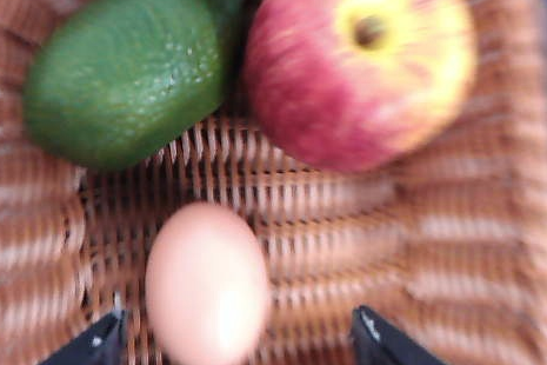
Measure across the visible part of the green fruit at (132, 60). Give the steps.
Actual span ≈ 4.8 cm
Endpoints: (91, 2), (182, 130)
Span in the image = sqrt((182 - 91)^2 + (130 - 2)^2) = 157 px
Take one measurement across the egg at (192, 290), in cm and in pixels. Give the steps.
Actual span ≈ 4.2 cm
Endpoints: (146, 290), (268, 290)
Span in the image = 268 - 146 = 122 px
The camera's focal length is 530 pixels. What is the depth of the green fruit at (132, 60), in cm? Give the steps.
Distance from the camera = focal length * actual span / span in the image = 530 * 4.8 / 157 = 16.2 cm
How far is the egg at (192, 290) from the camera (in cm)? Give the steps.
Distance from the camera = focal length * actual span / span in the image = 530 * 4.2 / 122 = 18.2 cm
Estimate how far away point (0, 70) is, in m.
0.180
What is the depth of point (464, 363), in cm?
19.5
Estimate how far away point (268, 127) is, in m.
0.173
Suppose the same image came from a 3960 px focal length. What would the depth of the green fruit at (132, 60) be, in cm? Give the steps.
Distance from the camera = focal length * actual span / span in the image = 3960 * 4.8 / 157 = 121.1 cm
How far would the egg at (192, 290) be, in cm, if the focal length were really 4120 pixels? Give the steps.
Distance from the camera = focal length * actual span / span in the image = 4120 * 4.2 / 122 = 141.8 cm
